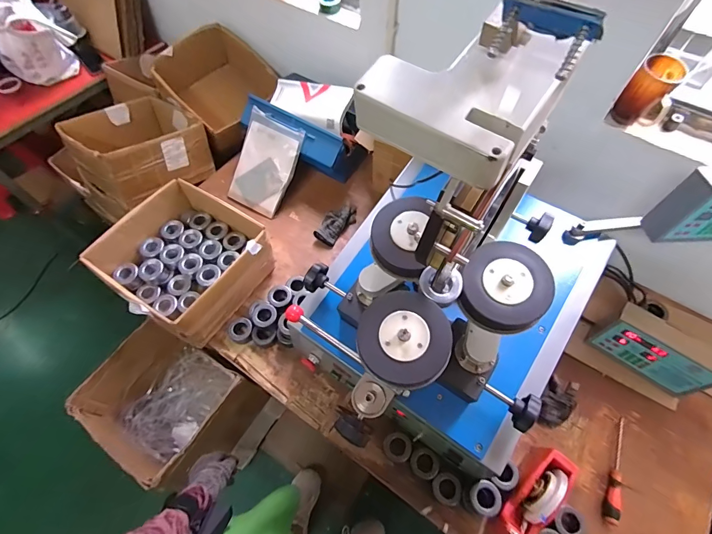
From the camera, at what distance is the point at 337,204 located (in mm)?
1180

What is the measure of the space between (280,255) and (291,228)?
100 mm

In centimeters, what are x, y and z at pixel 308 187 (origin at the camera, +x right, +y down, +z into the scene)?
(-15.1, -25.3, 115.1)

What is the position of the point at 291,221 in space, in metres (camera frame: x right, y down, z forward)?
(-0.200, -0.139, 1.118)

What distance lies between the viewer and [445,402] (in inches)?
27.64

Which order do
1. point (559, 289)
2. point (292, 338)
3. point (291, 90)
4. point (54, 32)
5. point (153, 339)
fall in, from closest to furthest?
point (559, 289)
point (292, 338)
point (153, 339)
point (291, 90)
point (54, 32)

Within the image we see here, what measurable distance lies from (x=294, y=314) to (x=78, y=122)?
1.054 m

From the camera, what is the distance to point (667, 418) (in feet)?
2.757

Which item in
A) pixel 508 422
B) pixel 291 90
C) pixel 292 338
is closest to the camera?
pixel 508 422

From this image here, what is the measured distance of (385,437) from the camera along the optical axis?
78.1 centimetres

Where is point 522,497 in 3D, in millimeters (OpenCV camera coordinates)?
(328, 453, 714)

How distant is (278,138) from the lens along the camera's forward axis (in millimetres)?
1067

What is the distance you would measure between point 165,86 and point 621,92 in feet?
4.229

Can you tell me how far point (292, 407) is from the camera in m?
0.862

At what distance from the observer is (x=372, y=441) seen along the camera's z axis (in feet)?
2.603

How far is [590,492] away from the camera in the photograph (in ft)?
2.525

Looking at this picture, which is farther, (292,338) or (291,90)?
(291,90)

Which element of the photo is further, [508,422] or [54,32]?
[54,32]

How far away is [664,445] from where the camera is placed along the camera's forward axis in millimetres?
807

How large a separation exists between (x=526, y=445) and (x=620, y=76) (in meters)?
0.796

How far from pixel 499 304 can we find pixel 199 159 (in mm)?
1023

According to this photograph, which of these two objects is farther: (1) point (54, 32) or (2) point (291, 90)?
(1) point (54, 32)

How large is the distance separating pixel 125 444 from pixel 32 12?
1573 mm
